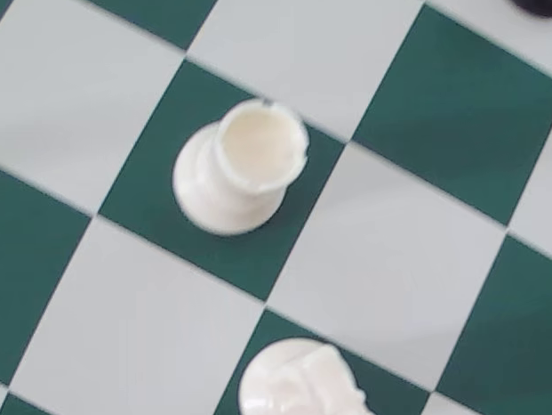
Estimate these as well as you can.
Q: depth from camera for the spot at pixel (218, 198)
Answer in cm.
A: 19.9 centimeters.
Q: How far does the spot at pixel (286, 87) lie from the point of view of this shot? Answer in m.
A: 0.217 meters.
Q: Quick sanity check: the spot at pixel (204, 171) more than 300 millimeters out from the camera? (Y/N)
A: N.
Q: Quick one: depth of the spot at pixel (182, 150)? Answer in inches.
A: 8.3 inches.
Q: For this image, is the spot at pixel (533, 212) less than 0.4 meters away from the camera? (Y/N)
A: Y.
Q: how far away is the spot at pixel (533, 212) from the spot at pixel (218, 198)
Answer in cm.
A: 6.8 centimeters.
